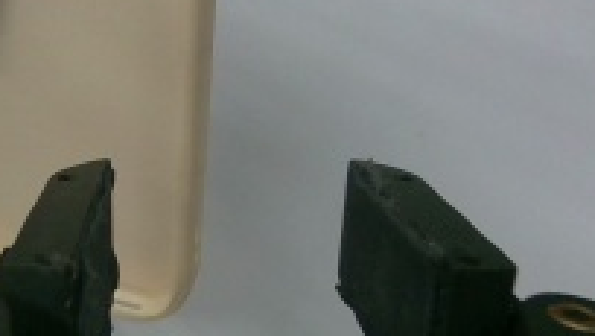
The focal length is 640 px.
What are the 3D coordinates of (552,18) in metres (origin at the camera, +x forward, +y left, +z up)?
(0.255, -0.092, 0.055)

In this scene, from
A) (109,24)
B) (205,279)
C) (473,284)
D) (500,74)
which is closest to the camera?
(473,284)

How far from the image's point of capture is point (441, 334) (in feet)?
0.233

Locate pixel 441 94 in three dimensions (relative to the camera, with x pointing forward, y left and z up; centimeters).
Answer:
(24.2, -5.0, 2.6)

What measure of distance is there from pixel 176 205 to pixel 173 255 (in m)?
0.012

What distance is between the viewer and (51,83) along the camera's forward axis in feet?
0.430

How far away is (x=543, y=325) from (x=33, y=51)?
4.31 inches

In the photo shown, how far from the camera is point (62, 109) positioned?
13.3cm

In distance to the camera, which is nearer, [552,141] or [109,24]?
[109,24]

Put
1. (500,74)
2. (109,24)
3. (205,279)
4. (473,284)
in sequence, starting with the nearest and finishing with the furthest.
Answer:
(473,284), (109,24), (205,279), (500,74)

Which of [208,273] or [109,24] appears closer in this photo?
[109,24]

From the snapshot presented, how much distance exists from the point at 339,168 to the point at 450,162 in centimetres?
3.6

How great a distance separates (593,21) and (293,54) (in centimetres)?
10.8

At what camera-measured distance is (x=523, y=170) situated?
0.221m

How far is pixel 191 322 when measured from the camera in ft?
0.663

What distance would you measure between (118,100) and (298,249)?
10.1 cm

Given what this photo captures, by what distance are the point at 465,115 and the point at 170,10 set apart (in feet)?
0.465

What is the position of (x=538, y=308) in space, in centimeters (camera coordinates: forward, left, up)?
(7.1, -2.4, -1.4)

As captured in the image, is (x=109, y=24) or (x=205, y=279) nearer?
(x=109, y=24)

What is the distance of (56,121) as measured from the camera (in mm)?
134

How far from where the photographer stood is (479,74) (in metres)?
0.245

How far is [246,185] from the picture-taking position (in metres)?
0.229

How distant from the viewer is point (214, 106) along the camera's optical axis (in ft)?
0.827
